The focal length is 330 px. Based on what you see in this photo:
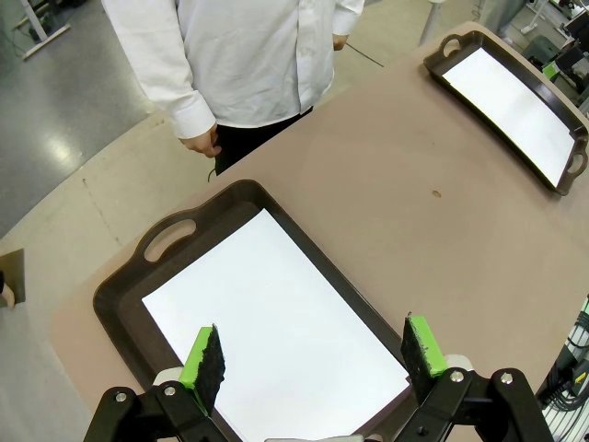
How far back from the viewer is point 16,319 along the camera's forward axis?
3.752ft

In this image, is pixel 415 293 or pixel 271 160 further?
pixel 271 160

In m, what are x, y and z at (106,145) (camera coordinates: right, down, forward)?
(-0.963, -0.406, 1.501)

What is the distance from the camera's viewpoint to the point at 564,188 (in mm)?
491

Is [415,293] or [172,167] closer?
[415,293]

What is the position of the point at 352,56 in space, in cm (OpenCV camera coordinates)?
(35.3, -99.8, 180.0)

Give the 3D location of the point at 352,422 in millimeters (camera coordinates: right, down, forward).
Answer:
(76, 250, 364)

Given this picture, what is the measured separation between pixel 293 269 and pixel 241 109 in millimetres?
350

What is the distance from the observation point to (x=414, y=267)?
447 mm

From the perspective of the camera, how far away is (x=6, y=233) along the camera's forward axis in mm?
1297

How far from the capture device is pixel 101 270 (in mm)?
421

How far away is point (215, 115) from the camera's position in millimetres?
628

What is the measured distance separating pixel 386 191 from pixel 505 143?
0.291 metres

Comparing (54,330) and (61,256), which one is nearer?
(54,330)

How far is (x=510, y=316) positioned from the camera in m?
0.423

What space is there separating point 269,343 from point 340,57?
1.818 m

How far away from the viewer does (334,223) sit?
1.529ft

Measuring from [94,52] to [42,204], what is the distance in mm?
1160

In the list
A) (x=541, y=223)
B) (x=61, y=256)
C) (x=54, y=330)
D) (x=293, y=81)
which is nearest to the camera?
(x=54, y=330)

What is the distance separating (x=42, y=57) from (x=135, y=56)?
2391 mm

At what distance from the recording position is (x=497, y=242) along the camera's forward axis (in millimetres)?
467

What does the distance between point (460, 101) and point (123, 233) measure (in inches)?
52.96

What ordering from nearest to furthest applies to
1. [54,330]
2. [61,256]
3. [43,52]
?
1. [54,330]
2. [61,256]
3. [43,52]
